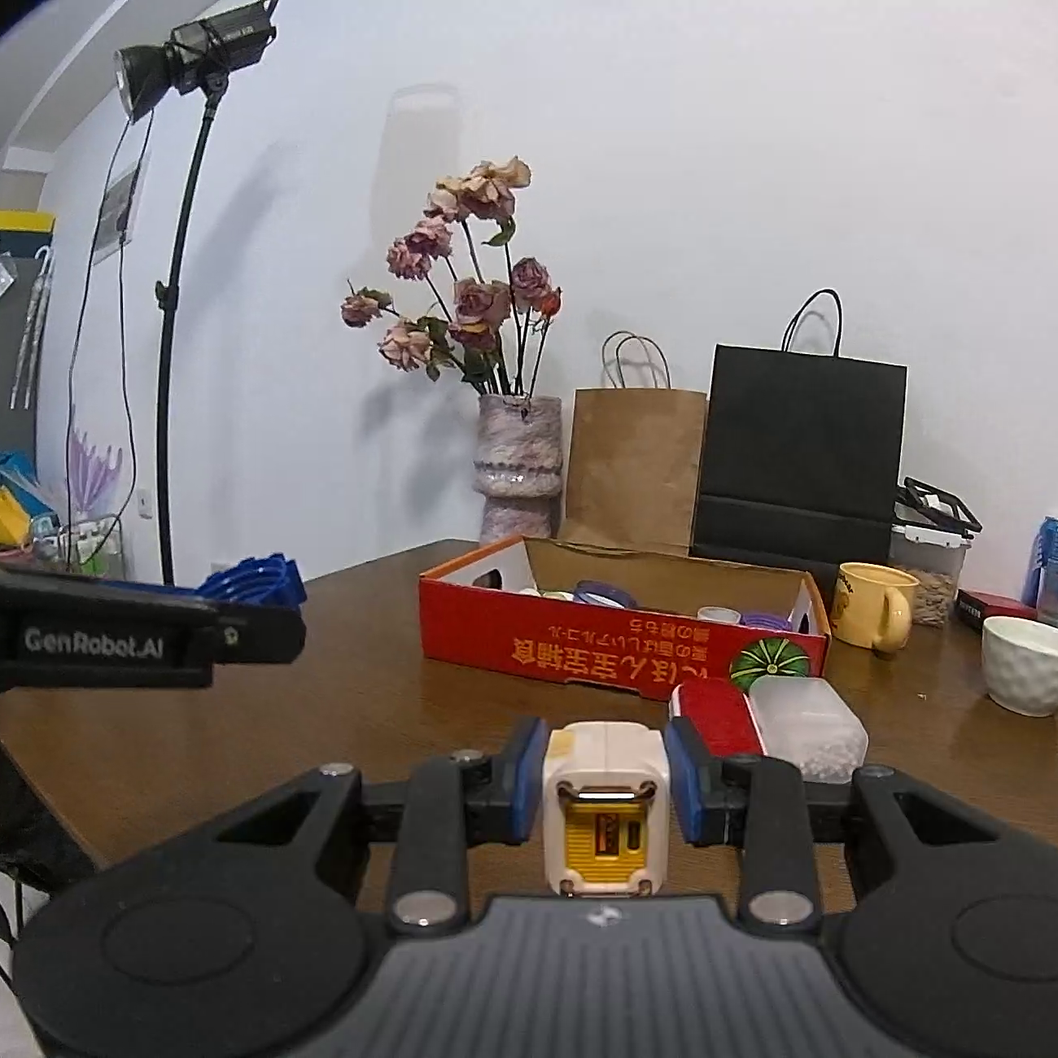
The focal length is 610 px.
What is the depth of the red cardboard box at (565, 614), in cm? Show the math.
Real size ≈ 32.4 cm
Endpoints: (419, 596), (826, 648)
Size in pixels = √((826 − 419)² + (648 − 596)²) = 410 px
Distance = focal length × real size ÷ size in pixels = 610 × 32.4 ÷ 410 = 48.2 cm
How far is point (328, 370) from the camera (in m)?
1.063
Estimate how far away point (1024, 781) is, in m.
0.347
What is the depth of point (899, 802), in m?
0.080
